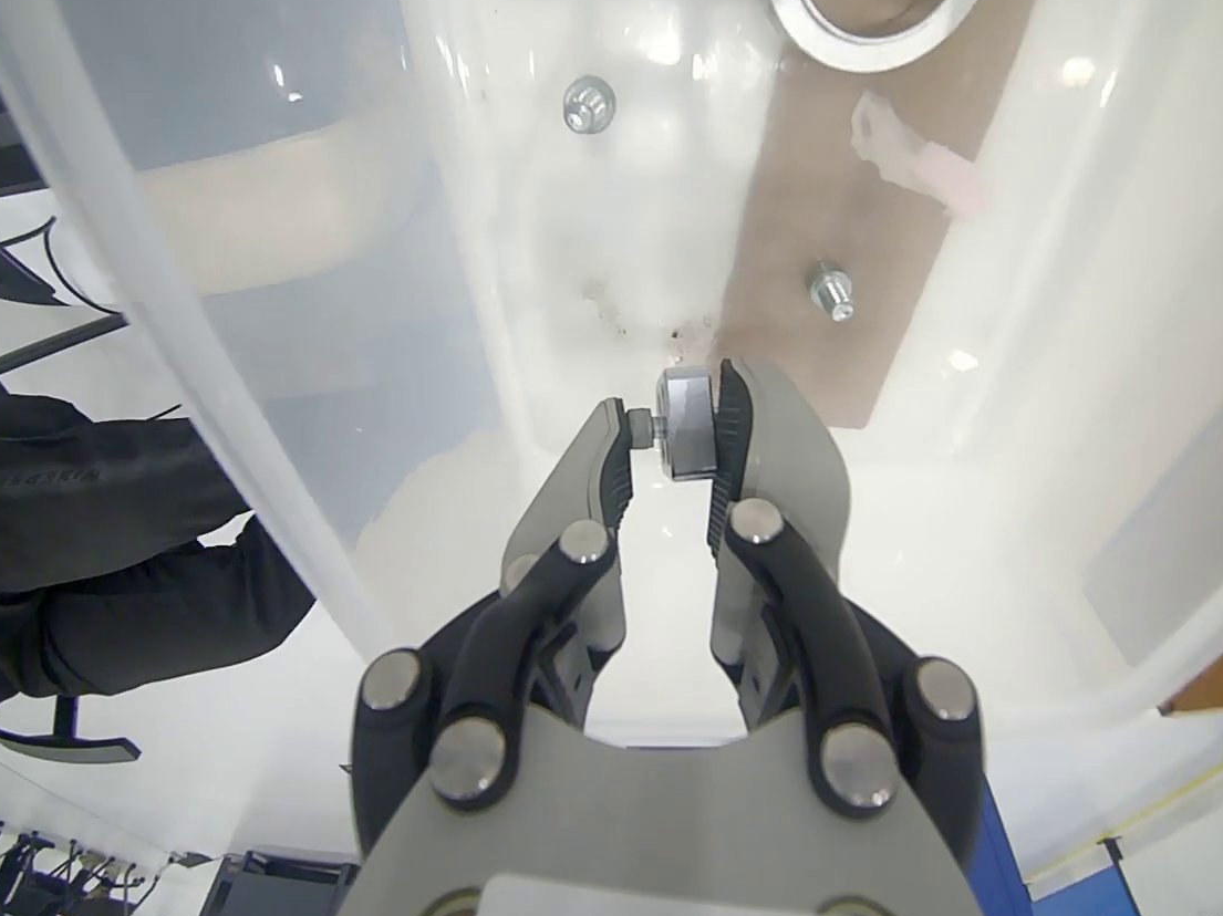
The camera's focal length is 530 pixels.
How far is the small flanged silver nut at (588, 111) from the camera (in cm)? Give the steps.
Actual size ≈ 1.4 cm
Edge pixels: (588, 75), (588, 134)
Size in pixels = 134 − 75 = 59 px
Distance = focal length × actual size ÷ size in pixels = 530 × 1.4 ÷ 59 = 12.6 cm
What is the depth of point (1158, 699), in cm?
13.0
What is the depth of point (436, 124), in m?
0.133
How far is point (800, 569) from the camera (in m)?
0.082
